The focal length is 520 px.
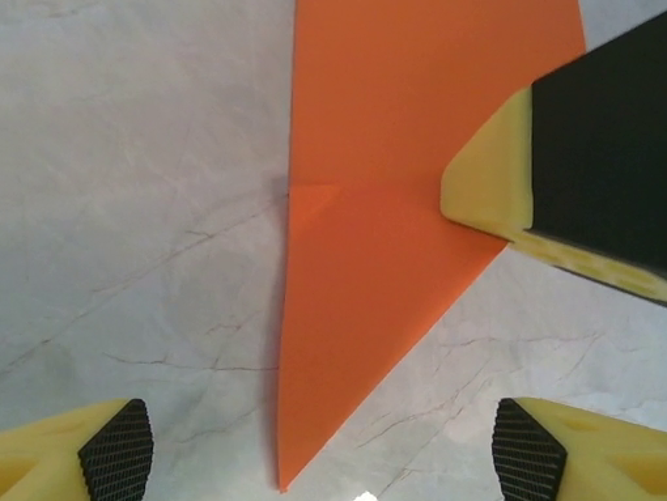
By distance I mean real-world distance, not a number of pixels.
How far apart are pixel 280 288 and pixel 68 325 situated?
6.3 centimetres

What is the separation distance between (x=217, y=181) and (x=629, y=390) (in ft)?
0.72

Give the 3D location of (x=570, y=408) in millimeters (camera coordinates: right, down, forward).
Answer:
(38, 26, 85)

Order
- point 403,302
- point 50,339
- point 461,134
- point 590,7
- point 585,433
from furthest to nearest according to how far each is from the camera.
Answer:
1. point 590,7
2. point 461,134
3. point 403,302
4. point 50,339
5. point 585,433

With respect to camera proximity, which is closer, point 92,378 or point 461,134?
point 92,378

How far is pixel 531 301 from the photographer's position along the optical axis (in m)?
0.23

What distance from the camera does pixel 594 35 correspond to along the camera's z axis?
0.32m

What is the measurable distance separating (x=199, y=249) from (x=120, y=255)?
0.02 m

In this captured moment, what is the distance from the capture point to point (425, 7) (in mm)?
203

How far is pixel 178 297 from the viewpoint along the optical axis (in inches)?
5.88

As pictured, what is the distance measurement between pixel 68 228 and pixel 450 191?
4.25 inches

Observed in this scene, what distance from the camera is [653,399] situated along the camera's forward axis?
0.855 ft

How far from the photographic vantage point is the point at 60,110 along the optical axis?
14.3 cm

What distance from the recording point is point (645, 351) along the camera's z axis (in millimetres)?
267

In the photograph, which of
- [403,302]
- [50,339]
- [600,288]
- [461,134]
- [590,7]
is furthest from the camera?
[590,7]

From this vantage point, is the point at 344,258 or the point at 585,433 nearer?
the point at 585,433

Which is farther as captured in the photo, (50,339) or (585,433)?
(50,339)

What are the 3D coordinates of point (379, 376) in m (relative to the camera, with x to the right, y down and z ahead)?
(0.014, 0.039, 0.163)

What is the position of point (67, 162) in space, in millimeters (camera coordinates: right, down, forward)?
(-75, -25, 141)

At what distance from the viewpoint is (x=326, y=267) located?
0.17 metres

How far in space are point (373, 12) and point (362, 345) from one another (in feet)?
0.43

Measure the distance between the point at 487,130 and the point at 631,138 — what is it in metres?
0.04

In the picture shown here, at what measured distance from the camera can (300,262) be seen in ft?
0.56
